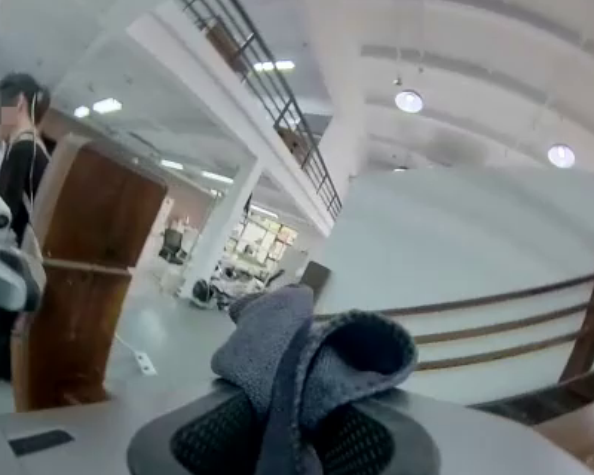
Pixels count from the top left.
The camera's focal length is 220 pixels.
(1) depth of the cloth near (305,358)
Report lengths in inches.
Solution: 3.1 inches
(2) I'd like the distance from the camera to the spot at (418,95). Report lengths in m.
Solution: 3.182 meters
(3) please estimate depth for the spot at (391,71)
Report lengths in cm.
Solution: 354.7 centimeters
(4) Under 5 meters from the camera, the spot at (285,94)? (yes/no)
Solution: yes
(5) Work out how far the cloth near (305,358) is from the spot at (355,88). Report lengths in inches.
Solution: 212.8 inches
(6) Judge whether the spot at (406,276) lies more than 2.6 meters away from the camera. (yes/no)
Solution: no
